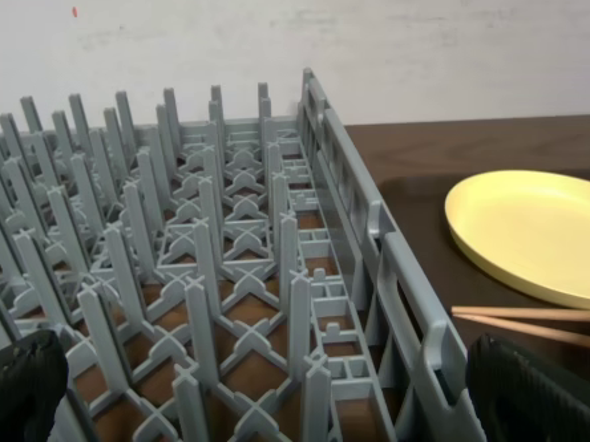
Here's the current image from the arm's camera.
To slide the brown tray at pixel 465,287 toward the centre of the photo, which side of it should you push on, left or right?
right
If you were aiming the camera, would you swing it left or right to put the brown tray at pixel 465,287 dead centre?
right
